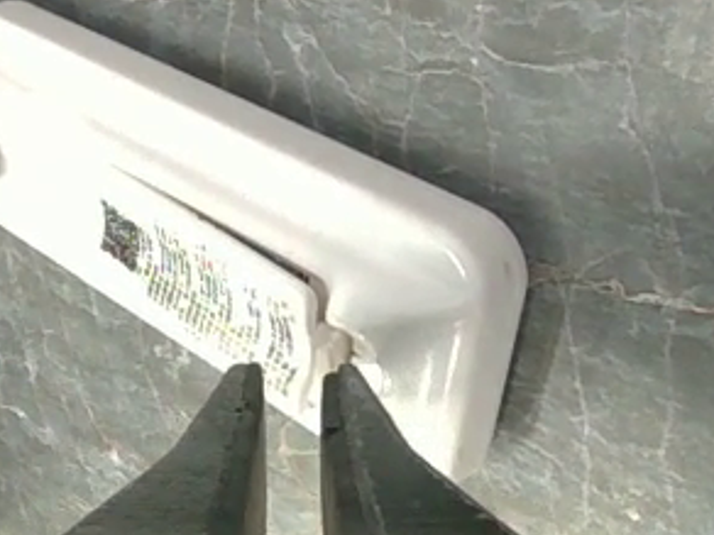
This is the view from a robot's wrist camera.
Say the depth of the point at (441, 84).
A) 157 mm
B) 291 mm

A)

Is the point at (194, 394) farther from the camera than the point at (573, 401), or is it the other way around?
A) the point at (573, 401)
B) the point at (194, 394)

B)

Camera distance of the point at (656, 164)?
A) 73 mm
B) 140 mm
C) 38 mm

B)

Depth estimate for the point at (184, 450), please.
A) 74 mm
B) 160 mm
C) 235 mm
D) 109 mm

D)

Depth estimate for the point at (23, 177), please.
A) 412 mm
B) 102 mm
C) 205 mm

C)

Find the distance between the point at (150, 245) and the camera.
A) 541 mm
B) 181 mm
C) 313 mm

B)

